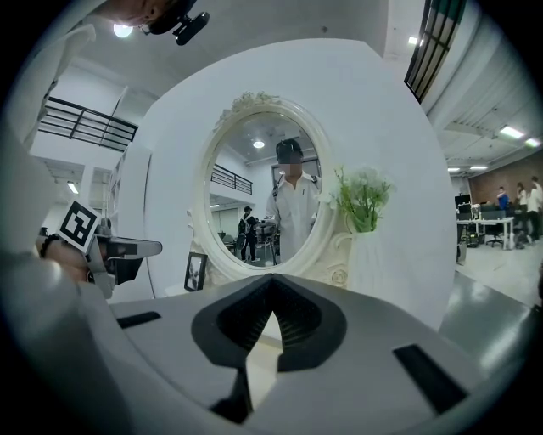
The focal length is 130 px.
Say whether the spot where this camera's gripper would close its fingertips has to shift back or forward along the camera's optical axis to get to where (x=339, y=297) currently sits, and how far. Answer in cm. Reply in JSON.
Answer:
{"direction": "back", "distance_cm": 4.2}

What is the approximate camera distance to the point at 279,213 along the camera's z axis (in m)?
0.411

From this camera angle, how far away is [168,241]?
2.217 ft

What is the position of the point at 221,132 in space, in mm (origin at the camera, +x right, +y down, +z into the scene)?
(-220, -343, 473)

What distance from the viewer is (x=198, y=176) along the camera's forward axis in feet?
1.626

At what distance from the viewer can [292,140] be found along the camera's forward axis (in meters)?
0.398

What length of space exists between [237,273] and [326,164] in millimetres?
425

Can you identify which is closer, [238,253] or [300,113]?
[300,113]

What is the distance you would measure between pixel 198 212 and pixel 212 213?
60 mm

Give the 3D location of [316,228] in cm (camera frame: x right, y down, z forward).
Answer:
(10.9, 3.7, 31.1)

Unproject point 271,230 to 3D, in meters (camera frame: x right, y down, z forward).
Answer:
(-0.008, 0.057, 0.418)

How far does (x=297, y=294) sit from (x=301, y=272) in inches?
10.63

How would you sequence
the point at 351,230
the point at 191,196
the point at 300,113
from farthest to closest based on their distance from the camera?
the point at 191,196 > the point at 300,113 > the point at 351,230

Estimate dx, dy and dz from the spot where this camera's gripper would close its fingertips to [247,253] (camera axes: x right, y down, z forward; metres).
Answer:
(-0.086, 0.090, 0.332)

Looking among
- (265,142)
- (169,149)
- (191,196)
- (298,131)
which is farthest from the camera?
(169,149)

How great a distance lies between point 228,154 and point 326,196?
455 millimetres

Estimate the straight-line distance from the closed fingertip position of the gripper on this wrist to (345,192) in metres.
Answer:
0.178

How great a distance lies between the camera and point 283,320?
8.7cm

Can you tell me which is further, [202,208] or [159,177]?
[159,177]

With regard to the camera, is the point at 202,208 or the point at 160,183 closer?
the point at 202,208

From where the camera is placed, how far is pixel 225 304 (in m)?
0.060

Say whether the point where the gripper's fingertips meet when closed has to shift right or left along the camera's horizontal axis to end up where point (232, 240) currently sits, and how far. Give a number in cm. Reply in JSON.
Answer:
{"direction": "left", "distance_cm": 14.6}

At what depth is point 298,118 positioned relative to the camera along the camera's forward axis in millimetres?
346

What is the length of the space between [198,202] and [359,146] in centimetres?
61.1

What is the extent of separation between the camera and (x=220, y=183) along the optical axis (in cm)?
51.2

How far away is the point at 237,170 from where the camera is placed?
487 mm

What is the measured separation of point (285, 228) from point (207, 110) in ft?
2.626
